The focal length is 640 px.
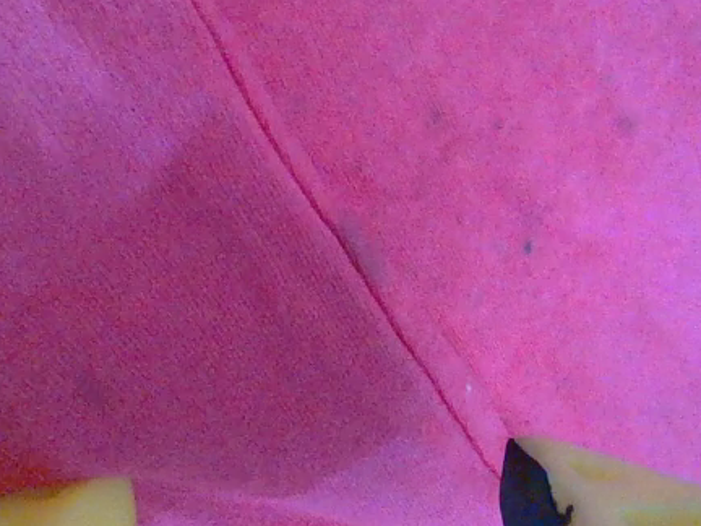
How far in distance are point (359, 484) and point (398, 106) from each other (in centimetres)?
7.1

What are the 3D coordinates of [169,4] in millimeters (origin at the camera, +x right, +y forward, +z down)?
(-22, 75, -32)

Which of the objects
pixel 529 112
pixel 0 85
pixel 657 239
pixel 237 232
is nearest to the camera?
pixel 0 85

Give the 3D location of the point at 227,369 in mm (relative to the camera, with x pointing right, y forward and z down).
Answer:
(-19, 98, 16)

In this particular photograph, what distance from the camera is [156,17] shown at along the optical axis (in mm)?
75

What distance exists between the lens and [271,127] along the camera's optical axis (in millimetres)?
88

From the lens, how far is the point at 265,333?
0.100m

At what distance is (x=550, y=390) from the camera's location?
0.150 meters

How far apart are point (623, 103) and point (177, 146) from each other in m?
0.093

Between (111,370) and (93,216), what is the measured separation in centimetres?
2.2

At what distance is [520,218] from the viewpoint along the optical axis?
0.408 ft

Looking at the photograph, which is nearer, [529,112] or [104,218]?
[104,218]

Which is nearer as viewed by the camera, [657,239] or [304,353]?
[304,353]

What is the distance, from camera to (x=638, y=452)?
0.611 feet

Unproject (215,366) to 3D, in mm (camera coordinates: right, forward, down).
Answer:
(-21, 96, 16)

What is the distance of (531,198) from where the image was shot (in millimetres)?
125

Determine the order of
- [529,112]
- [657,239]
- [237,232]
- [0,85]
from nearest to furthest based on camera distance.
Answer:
[0,85] → [237,232] → [529,112] → [657,239]

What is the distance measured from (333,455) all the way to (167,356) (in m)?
0.041

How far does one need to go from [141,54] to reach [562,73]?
0.077m

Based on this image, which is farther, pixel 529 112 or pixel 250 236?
pixel 529 112

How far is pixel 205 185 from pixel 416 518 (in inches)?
3.52

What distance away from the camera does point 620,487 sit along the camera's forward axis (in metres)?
0.077

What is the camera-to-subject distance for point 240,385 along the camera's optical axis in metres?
0.100
